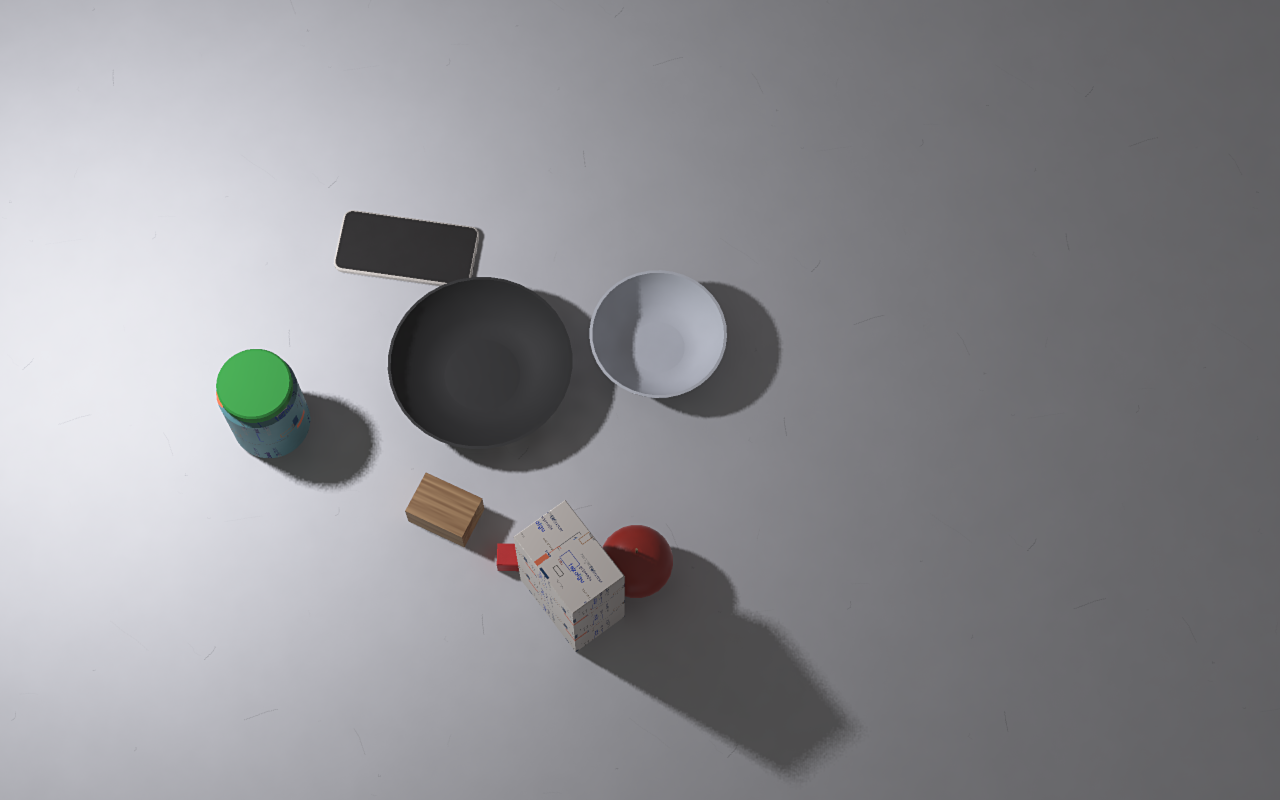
Input: What depth would a depth sensor at the camera report for pixel (225, 377)? Use m. Leave out the unit.
Output: 2.09
Input: What depth would a depth sensor at the camera report for the block near (506, 557)? Use m. Leave out the unit.
Output: 2.13
Input: What depth would a depth sensor at the camera report for the jar near (262, 403)? Use m. Leave out the unit.
Output: 2.08
Input: What depth would a depth sensor at the camera report for pixel (756, 70)? Use m. Leave out the unit.
Output: 2.35
